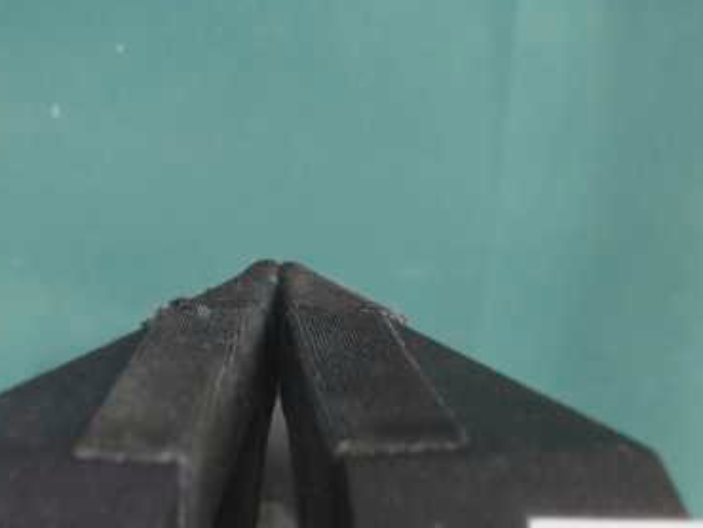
From the viewpoint of this photo, the point at x=477, y=346 is 420 mm away.
The point at x=128, y=44 sits 383 mm from the camera.
The camera is separated from the point at x=137, y=183 by 394 mm.
The camera's distance to the point at x=133, y=128 comes out to 390 mm.
